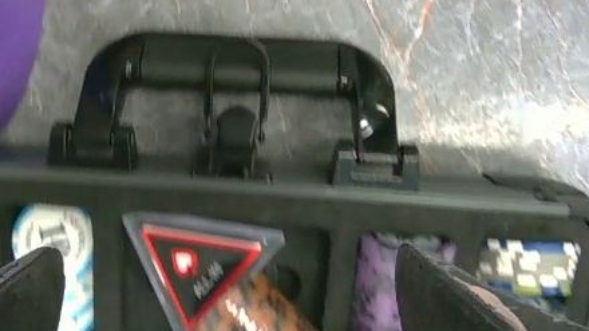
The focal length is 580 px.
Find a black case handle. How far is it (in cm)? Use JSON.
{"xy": [155, 60], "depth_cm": 25.8}
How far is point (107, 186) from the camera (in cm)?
24.3
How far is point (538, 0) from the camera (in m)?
0.263
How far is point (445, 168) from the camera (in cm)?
28.8
